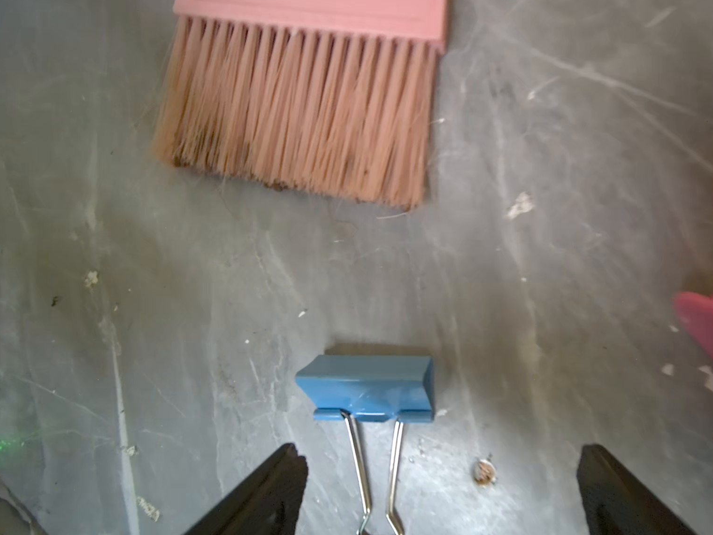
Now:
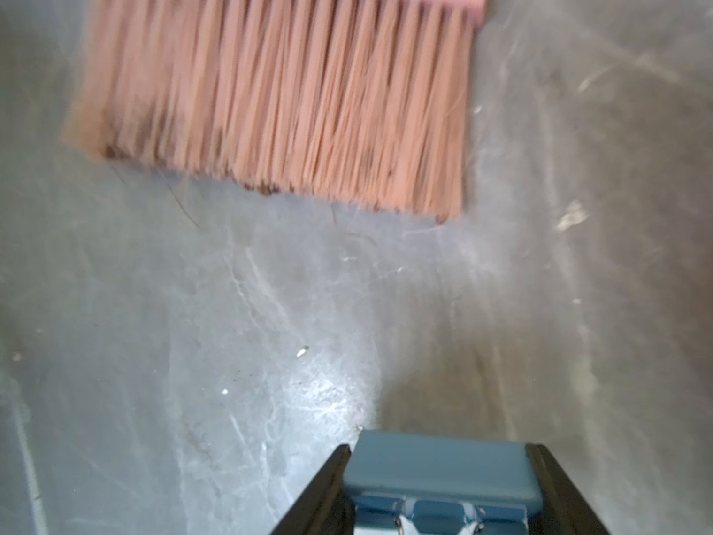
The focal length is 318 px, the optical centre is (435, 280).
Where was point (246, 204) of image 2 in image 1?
[267, 198]
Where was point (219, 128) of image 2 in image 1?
[247, 142]
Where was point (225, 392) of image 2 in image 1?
[247, 342]
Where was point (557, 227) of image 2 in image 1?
[507, 215]
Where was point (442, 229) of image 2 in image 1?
[411, 218]
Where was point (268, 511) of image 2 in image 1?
[273, 438]
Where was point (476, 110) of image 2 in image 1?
[440, 120]
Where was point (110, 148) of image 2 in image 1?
[177, 159]
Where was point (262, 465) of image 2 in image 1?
[270, 401]
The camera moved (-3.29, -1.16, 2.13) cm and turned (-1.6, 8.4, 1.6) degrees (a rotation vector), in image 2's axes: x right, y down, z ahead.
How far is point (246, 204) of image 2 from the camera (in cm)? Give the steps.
Same point in image 1: (267, 198)
Lens distortion: small
Corrected for the turn = (267, 198) rotated by (1.6, -8.4, -1.6) degrees = (197, 186)
Disparity in x = 197 - 246 = -49 px
Pixels from centre = 197 - 435 = -238 px
Depth = (focal length × move right - pixels from centre × move ahead) / disparity = (318 × (-3.29) - (-238) × 2.13) / (-49) = (-1046.22 - (-506.94)) / (-49) = -539.28 / (-49) = 11.0 cm
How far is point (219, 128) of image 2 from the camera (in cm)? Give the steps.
Same point in image 1: (247, 142)
Lens distortion: small, but non-square pixels can throw off triangulation
Estimated depth ≈ 9.7 cm
